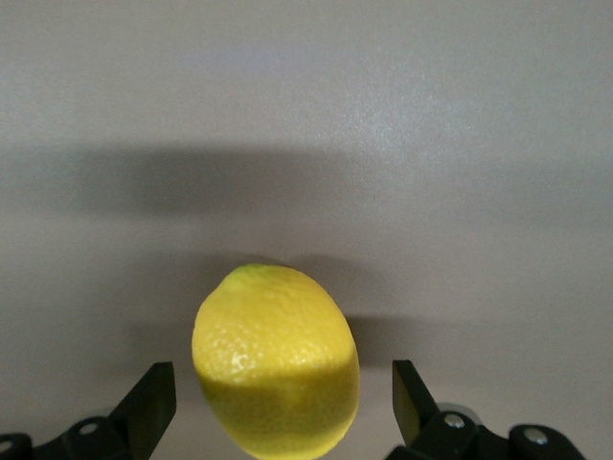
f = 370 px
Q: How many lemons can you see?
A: Just one.
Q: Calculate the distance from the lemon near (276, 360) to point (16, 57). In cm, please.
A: 15.2
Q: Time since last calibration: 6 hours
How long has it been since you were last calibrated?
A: 6 hours.
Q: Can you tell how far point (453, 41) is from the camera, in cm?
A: 14.2
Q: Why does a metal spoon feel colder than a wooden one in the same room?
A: Metal conducts heat away from your hand faster than wood does, so it feels colder.
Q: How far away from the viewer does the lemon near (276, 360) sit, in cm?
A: 12.5
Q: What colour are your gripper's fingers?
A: My gripper's fingers are black.
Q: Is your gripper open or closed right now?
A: It's open.
